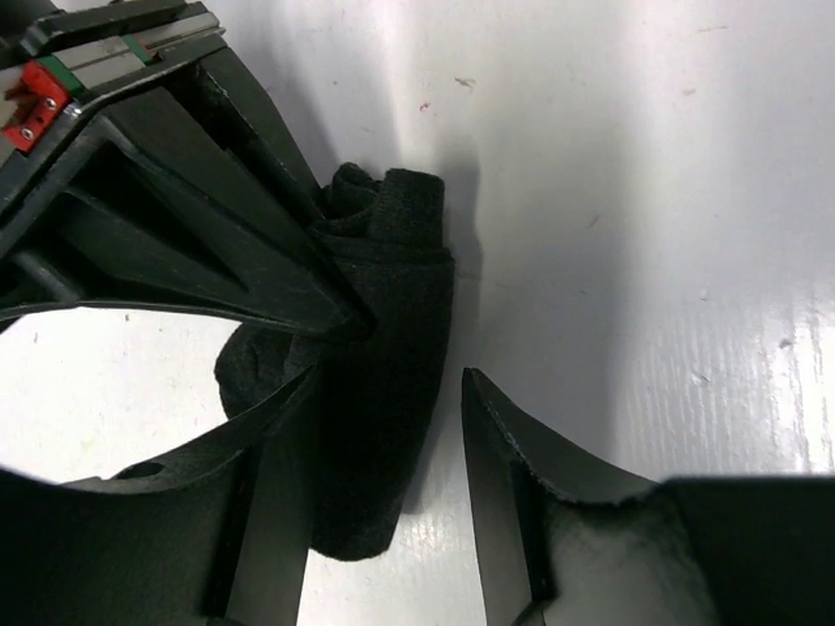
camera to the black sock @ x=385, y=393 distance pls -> 14 cm.
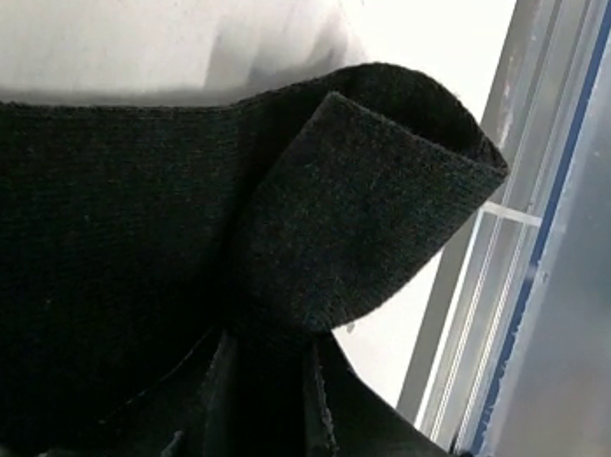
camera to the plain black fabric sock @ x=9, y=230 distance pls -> 10 cm.
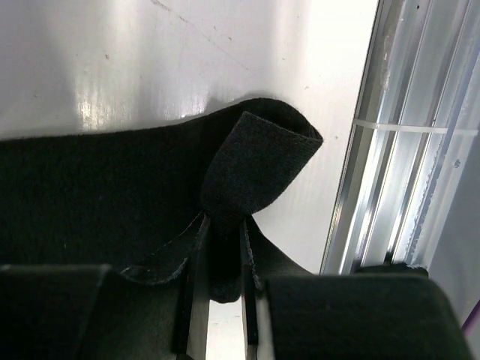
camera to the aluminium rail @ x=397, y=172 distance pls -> 20 cm.
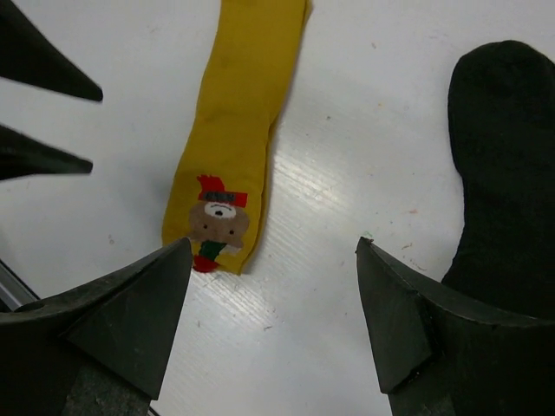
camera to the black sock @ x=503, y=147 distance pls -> 25 cm.
